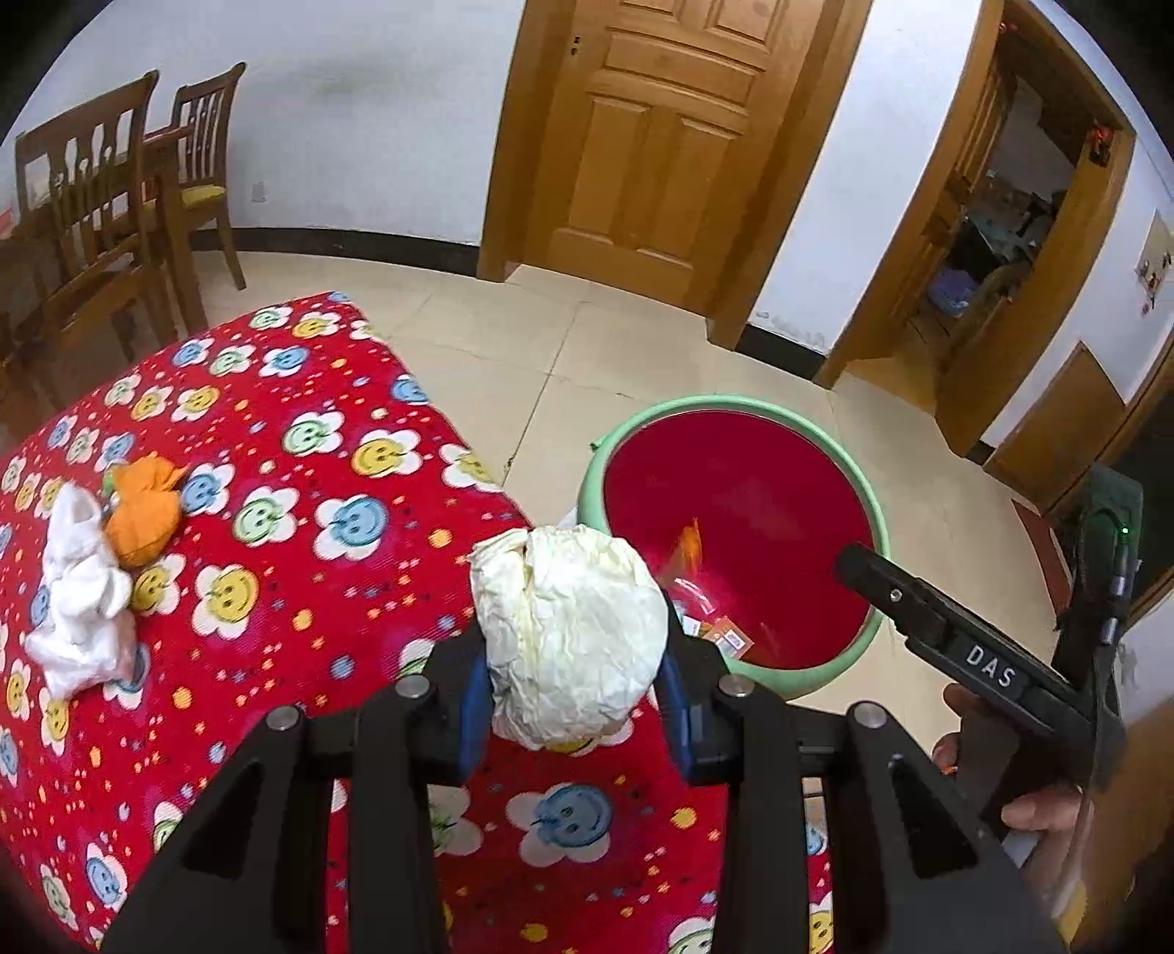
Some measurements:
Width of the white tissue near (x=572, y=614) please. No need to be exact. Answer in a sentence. The white tissue near (x=572, y=614) is approximately 4 centimeters in width.
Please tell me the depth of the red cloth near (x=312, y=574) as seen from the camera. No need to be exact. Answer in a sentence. Seen from the camera, the red cloth near (x=312, y=574) lies at a depth of 17 centimeters.
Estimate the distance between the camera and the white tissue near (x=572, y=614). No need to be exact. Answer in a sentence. The white tissue near (x=572, y=614) is at a depth of 9 centimeters.
